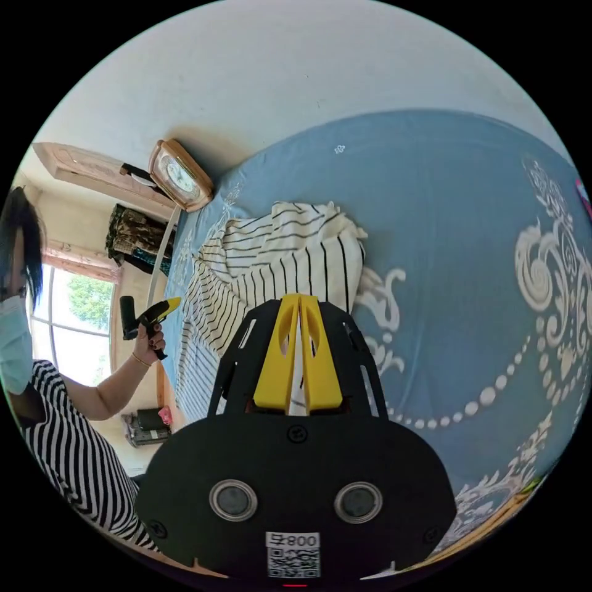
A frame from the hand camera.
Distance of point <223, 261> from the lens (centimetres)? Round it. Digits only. 49
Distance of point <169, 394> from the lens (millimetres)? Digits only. 2756
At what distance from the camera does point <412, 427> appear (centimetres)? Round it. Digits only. 16
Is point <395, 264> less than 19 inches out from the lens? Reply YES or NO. YES
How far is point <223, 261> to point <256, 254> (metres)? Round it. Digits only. 0.17
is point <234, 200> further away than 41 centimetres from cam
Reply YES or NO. YES
